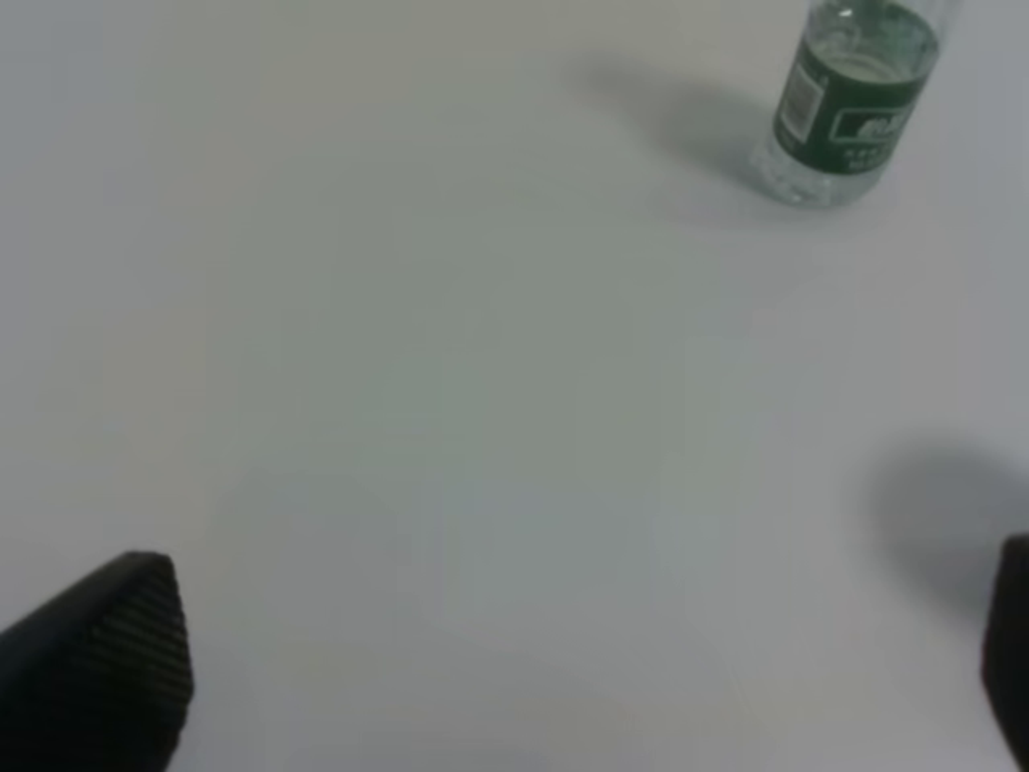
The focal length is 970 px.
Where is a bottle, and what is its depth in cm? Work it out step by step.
Position in the image: (844, 106)
Edges: (792, 68), (911, 117)
Span in pixels = sqrt((911 - 792)**2 + (117 - 68)**2) = 129 px
Physical span ~ 5.7 cm
Depth = focal length * physical span / span in pixels = 970 * 5.7 / 129 = 42.9 cm
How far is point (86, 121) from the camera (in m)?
0.476
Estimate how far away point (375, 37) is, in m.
0.526
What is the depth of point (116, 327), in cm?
40.8
